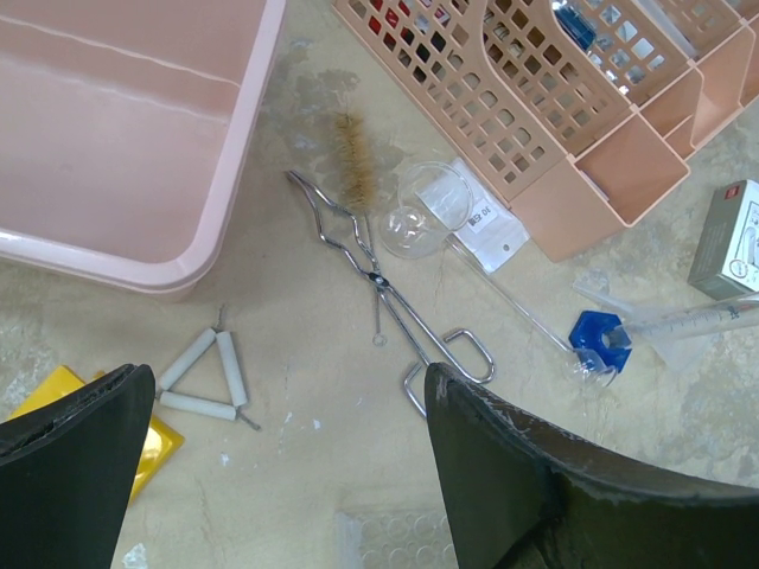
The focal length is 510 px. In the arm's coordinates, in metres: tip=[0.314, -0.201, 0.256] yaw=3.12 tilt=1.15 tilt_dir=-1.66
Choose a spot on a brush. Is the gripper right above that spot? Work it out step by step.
Brush: at (352, 159)
Going straight down, the gripper lands at: (253, 422)
Offset right in the image ≈ 0.077 m
Offset up in the image ≈ 0.222 m
Image right, in the arm's axes = (cos(yaw), sin(yaw)) = (cos(3.12), sin(3.12)) = (-1.000, 0.022)
Image up, in the arm's axes = (-sin(yaw), cos(yaw)) = (-0.022, -1.000)
Move = offset right * image right + offset up * image up = 0.077 * (-1.000, 0.022) + 0.222 * (-0.022, -1.000) = (-0.082, -0.220) m
Target = tip + move = (0.314, -0.201) + (-0.082, -0.220) = (0.232, -0.421) m
Distance to move = sqrt((-0.082)^2 + (-0.220)^2) = 0.235 m
Lined up (within 0.02 m)? 0.235 >= 0.02, so no
